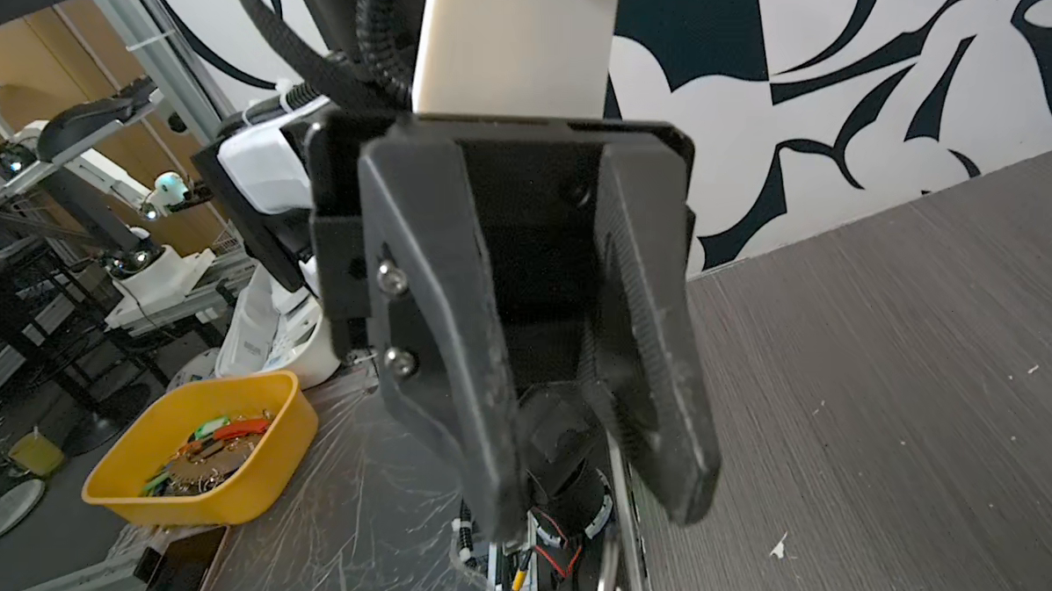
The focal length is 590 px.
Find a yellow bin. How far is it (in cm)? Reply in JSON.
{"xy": [236, 396], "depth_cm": 72.3}
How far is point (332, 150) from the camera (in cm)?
14.1
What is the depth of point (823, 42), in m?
0.627
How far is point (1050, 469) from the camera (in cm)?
40.9
